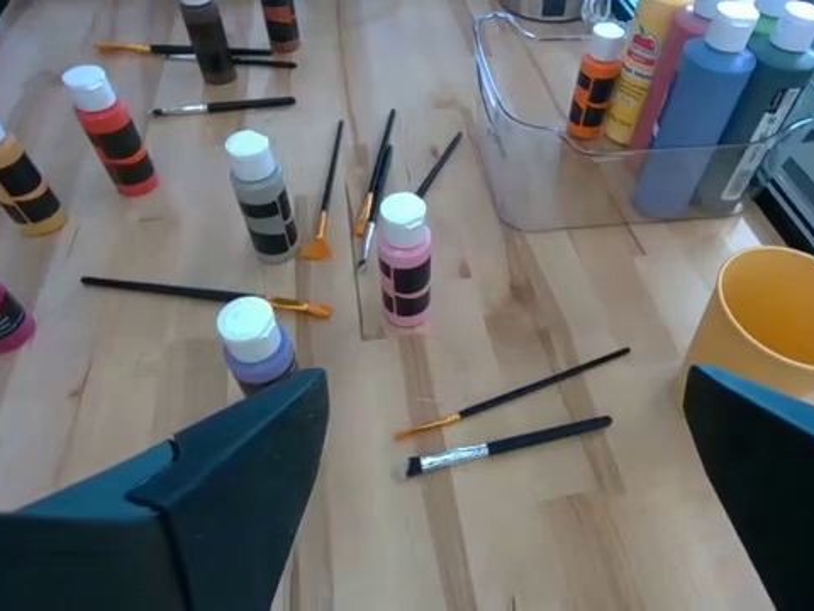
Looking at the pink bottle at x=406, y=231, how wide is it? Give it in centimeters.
That'd be about 3.1 cm.

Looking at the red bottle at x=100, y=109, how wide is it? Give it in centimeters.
That'd be about 3.3 cm.

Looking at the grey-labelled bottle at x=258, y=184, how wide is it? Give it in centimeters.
That'd be about 3.1 cm.

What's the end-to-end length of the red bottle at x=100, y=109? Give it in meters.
0.100 m or so.

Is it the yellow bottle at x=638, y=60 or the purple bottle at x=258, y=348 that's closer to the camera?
That's the purple bottle.

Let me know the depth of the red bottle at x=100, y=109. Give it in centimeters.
Depth: 39.6 cm.

